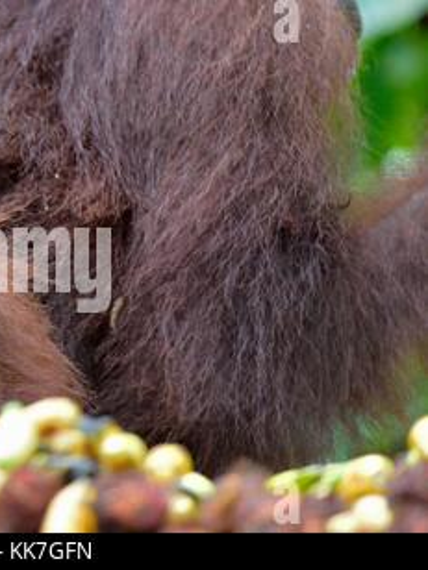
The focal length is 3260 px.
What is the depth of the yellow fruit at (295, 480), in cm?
205.4
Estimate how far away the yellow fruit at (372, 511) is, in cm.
184.5
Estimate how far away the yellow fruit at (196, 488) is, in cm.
192.0
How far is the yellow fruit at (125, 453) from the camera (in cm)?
184.8
